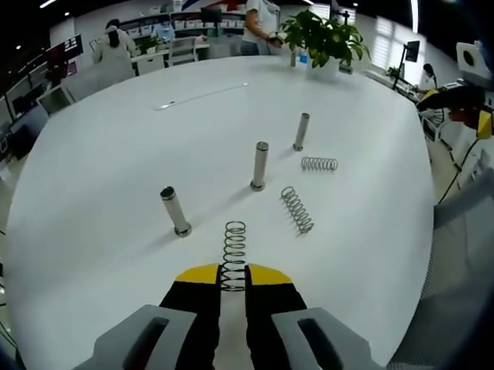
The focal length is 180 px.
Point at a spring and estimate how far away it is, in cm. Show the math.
Location: (234, 277)
Edge pixels: (223, 256), (244, 256)
Size in the image = 244 - 223 = 21 px
Real size ~ 1.8 cm
Distance = focal length * real size / size in the image = 180 * 1.8 / 21 = 15.4 cm
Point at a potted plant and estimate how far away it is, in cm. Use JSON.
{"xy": [332, 41], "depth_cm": 48.3}
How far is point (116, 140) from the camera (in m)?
0.289
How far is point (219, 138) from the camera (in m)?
0.283
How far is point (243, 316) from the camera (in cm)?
11.5
